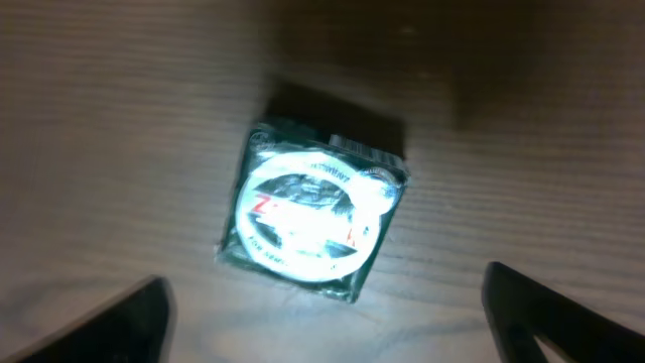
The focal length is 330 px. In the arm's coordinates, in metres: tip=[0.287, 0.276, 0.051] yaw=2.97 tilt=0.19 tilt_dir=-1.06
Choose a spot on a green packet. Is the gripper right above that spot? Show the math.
Green packet: pixel (320, 185)
Where the gripper would land: (329, 249)
Gap right in the image ≈ -0.003 m
Gap up in the image ≈ 0.025 m
Image right, in the arm's axes = (cos(yaw), sin(yaw)) = (cos(2.97), sin(2.97)) = (-0.985, 0.171)
Image up, in the arm's axes = (-sin(yaw), cos(yaw)) = (-0.171, -0.985)
Move = gap right × image right + gap up × image up = -0.003 × (-0.985, 0.171) + 0.025 × (-0.171, -0.985) = (-0.001, -0.025) m
Target = tip + move = (0.287, 0.276) + (-0.001, -0.025) = (0.286, 0.251) m
Distance to move = √((-0.001)² + (-0.025)²) = 0.025 m
Lined up (within 0.02 m)? 0.025 ≥ 0.02, so no
